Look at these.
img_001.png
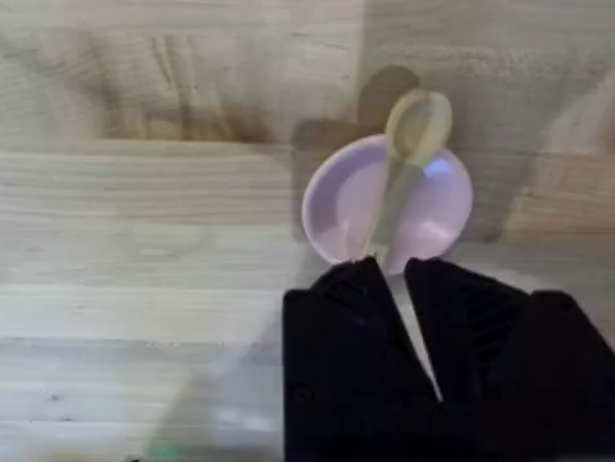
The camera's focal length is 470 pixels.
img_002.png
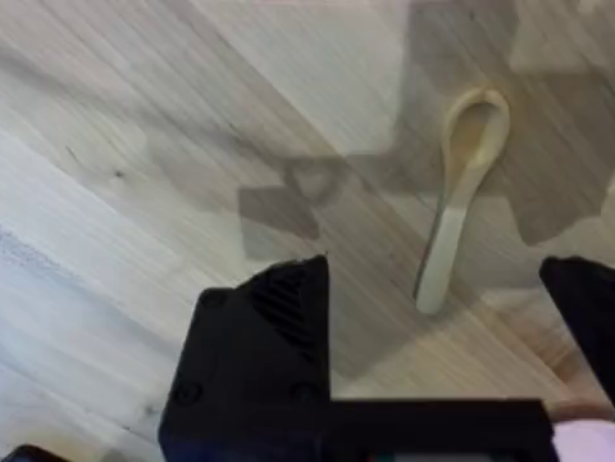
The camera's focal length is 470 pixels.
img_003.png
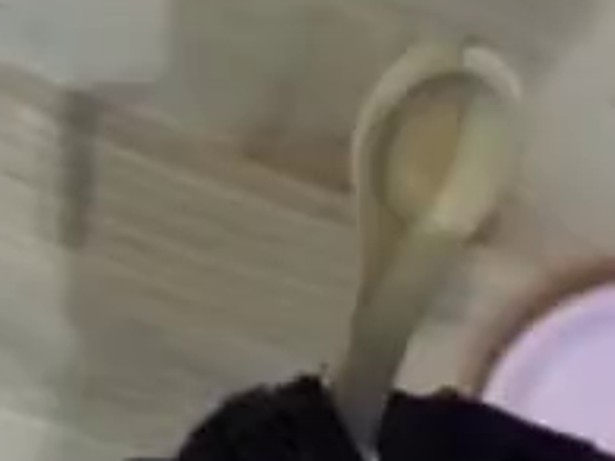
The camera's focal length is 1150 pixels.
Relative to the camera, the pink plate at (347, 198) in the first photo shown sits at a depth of 223 millimeters.
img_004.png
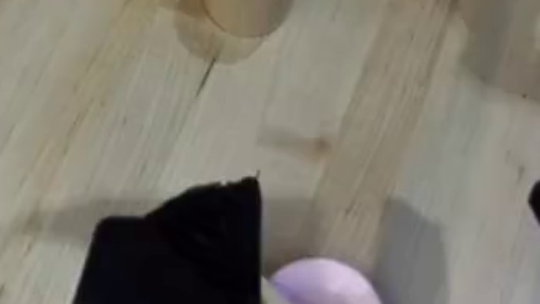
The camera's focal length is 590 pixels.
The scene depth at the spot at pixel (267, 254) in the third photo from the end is 220 millimeters.
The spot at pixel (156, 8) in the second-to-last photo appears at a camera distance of 279 millimeters.
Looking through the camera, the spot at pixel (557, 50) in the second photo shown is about 164 millimeters away.
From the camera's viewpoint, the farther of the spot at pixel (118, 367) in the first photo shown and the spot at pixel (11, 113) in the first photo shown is the spot at pixel (118, 367) in the first photo shown.
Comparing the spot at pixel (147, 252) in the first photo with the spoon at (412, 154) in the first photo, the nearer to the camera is the spoon at (412, 154) in the first photo.
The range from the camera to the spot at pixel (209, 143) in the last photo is 363 millimeters.
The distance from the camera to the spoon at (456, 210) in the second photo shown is 200 millimeters.
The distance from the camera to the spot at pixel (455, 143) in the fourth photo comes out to 383 millimeters.
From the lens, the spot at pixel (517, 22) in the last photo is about 407 millimeters away.
